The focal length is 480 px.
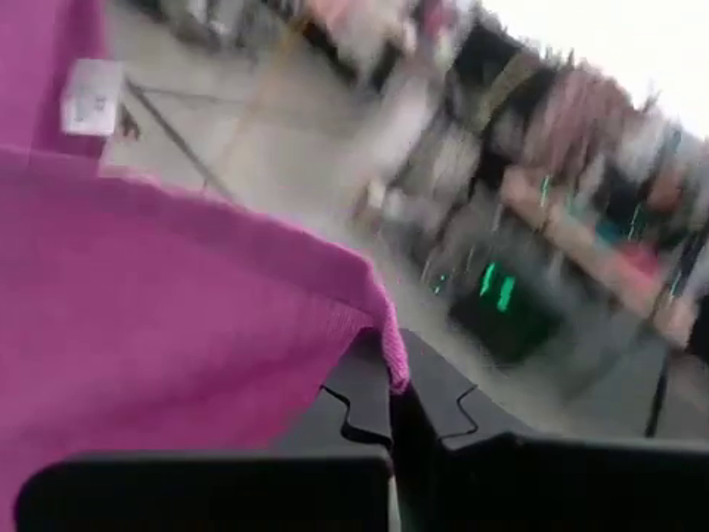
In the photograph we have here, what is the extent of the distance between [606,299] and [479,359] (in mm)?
811

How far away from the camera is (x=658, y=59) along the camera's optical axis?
3.148 meters

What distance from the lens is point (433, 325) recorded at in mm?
2877

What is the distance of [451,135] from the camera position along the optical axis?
3.611 m

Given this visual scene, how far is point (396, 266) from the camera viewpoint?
10.663 feet

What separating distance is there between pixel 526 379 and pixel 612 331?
1.827 feet

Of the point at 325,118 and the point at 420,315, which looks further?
the point at 325,118

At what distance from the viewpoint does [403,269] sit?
128.30 inches

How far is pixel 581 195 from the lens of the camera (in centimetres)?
317.3

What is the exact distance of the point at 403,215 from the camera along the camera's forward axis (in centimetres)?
372.1

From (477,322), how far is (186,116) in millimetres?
2511

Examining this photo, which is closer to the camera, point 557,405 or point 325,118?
point 557,405

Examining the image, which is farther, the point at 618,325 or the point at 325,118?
the point at 325,118

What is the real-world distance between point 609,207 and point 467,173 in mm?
963

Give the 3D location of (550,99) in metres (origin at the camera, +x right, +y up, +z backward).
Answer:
(1.320, 1.123, -3.255)

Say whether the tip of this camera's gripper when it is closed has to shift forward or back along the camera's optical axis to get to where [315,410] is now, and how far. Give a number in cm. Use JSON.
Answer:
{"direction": "back", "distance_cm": 4.3}

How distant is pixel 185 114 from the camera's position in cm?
345.0

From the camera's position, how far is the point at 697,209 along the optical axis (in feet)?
9.752

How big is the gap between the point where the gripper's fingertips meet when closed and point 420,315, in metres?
2.828

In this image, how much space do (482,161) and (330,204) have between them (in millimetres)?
1147

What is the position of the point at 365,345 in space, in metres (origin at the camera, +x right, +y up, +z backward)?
(0.002, -0.015, -0.092)

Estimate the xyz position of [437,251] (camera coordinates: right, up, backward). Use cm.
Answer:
(60.9, 10.2, -352.0)

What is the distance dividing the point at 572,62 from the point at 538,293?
5.331 feet

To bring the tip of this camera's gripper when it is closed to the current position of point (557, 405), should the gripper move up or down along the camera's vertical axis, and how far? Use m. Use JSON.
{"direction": "down", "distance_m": 0.784}

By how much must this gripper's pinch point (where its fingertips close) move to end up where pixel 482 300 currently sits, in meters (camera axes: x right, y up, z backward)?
(0.763, -0.192, -2.794)
